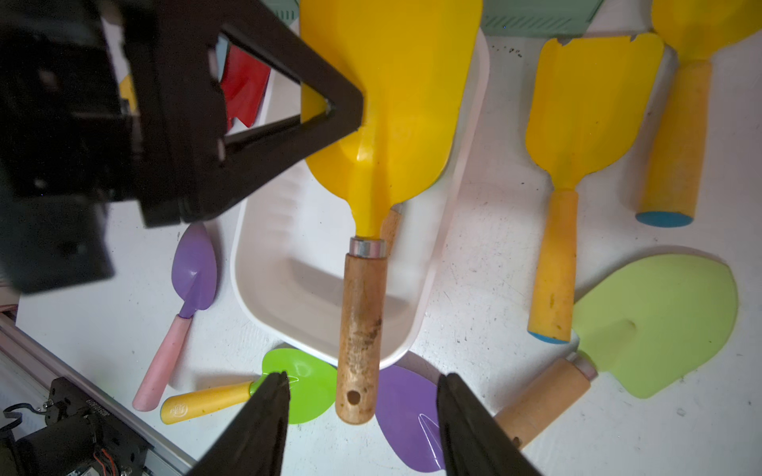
[request] In the direction the gripper is pointing, how far off is the storage box at pixel (288, 287) in cm? Format: JSON
[reply] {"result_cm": 15.8}
[request] Looking at the wrist camera feed, what's the up/down separation between the yellow shovel at pixel (391, 102) and the gripper's pointing line in cm? Format: JSON Count up as positive.
[reply] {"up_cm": 8.5}
[request] From the wrist camera, does the storage box at pixel (288, 287) show up left or right of the gripper? Format: JSON
[reply] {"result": "left"}
[request] side-to-side offset of the yellow shovel at pixel (391, 102) from fingertips
Measure in cm. Format: JSON Count right as positive.
[reply] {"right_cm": 1.0}
